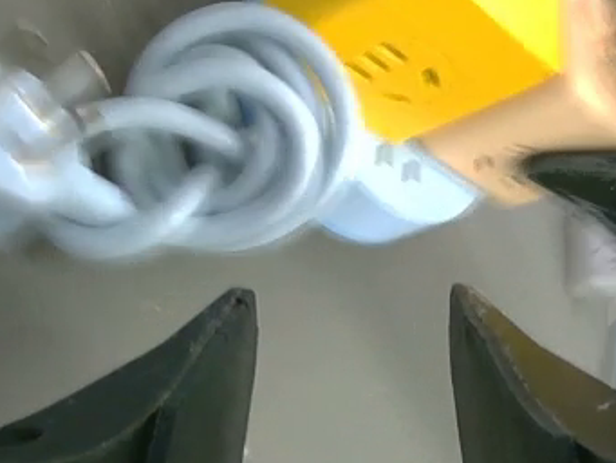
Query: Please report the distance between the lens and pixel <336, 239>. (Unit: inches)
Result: 10.4 in
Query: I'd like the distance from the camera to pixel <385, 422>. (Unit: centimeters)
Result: 28.2 cm
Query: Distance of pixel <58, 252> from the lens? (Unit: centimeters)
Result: 16.9 cm
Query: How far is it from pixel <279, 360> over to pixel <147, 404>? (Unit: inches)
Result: 5.8 in
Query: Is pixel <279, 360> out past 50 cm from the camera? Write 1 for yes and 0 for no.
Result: 0
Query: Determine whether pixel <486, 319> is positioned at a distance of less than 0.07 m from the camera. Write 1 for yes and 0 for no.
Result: 0
